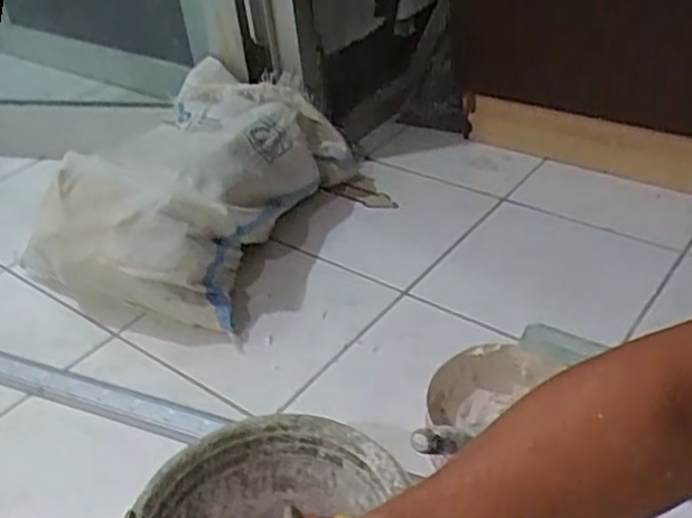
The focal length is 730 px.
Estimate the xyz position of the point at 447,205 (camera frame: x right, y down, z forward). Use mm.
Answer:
(165, -88, 1191)

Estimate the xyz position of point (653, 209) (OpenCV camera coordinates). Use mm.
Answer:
(470, -75, 1116)

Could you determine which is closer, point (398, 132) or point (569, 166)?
point (569, 166)

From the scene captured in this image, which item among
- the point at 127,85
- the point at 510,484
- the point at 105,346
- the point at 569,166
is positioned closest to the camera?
the point at 510,484

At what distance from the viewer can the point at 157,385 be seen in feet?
3.063

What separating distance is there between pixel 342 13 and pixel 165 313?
0.658 m

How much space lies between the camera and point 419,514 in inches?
15.97

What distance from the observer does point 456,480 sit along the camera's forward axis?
40.9cm

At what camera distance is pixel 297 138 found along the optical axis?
3.680 feet

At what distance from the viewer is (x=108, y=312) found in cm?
102.0

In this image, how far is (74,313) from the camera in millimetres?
1051

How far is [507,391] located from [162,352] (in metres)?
0.448

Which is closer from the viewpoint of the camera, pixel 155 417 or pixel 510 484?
pixel 510 484

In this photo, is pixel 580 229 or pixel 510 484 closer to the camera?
pixel 510 484

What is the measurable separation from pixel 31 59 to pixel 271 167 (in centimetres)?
104.1

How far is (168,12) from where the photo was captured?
136.8cm

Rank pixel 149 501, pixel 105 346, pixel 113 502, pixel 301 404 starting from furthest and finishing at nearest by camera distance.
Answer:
pixel 105 346
pixel 301 404
pixel 113 502
pixel 149 501

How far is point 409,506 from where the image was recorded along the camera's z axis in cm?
40.8

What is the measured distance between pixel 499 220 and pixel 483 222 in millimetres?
26

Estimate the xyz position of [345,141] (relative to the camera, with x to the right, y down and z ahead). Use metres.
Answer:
(-0.001, -0.195, 1.208)

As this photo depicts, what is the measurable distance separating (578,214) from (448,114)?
0.344 m

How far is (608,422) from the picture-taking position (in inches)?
15.07

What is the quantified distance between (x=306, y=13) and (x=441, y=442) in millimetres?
747
